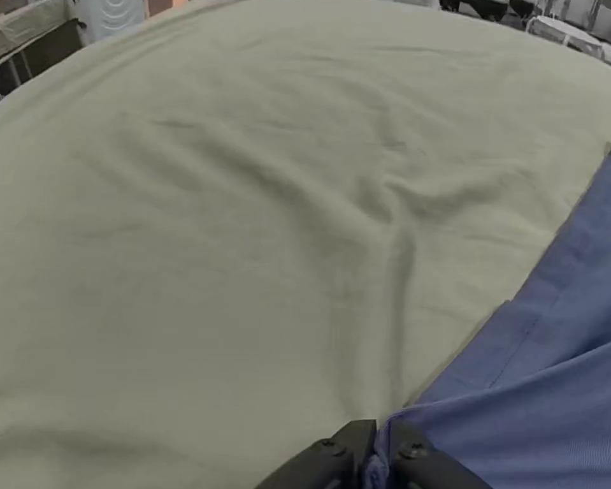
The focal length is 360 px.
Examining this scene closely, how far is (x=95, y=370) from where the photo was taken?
0.476ft

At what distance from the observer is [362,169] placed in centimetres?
23.5

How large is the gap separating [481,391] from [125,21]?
2.771 m

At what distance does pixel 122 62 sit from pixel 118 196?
13.68 inches

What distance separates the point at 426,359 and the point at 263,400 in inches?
2.78

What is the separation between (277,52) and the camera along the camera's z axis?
41.7cm

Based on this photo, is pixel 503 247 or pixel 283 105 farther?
pixel 283 105

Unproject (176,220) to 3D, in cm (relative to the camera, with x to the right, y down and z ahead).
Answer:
(-7.7, -1.4, 20.7)

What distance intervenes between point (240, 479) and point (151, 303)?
93 millimetres

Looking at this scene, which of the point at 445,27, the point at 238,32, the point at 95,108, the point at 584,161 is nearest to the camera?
the point at 584,161

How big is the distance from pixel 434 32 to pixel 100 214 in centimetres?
58.7

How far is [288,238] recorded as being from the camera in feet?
0.636

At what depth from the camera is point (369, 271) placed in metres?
0.176

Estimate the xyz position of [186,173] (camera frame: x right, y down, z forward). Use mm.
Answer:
(-82, -48, 239)

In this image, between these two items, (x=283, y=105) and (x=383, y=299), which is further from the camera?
(x=283, y=105)

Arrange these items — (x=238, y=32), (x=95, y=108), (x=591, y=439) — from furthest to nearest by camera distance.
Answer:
1. (x=238, y=32)
2. (x=95, y=108)
3. (x=591, y=439)

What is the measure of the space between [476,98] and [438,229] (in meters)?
0.223

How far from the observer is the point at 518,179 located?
231mm

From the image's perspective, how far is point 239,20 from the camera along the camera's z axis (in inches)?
22.52

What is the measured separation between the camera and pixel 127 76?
1.304 ft

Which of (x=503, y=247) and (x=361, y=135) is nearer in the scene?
(x=503, y=247)

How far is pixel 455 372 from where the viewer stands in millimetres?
137

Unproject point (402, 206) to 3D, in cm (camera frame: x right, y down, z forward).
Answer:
(5.7, -2.3, 20.9)
